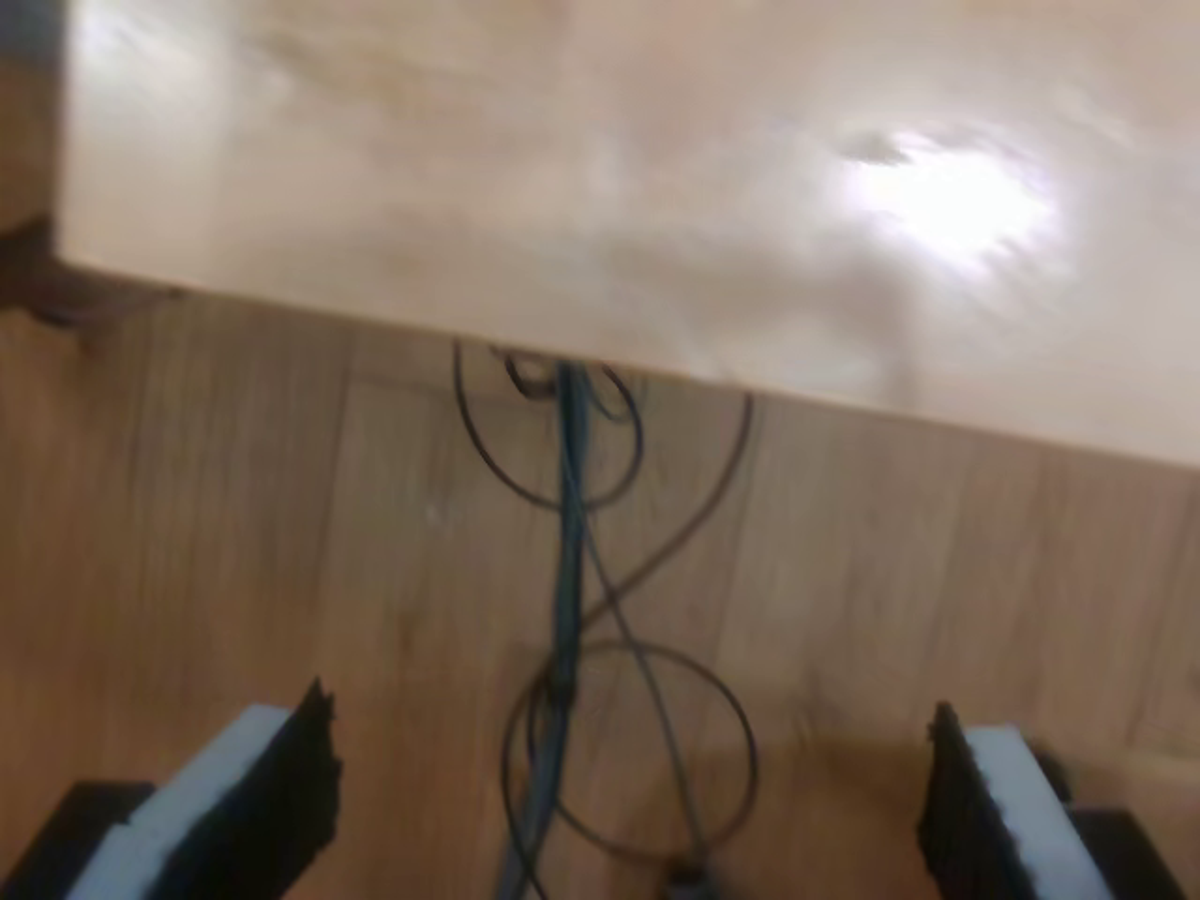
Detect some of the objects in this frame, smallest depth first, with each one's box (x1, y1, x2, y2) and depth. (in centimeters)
1. black cable: [454, 345, 759, 900]; 85.4 cm
2. black cable: [497, 364, 591, 900]; 87.1 cm

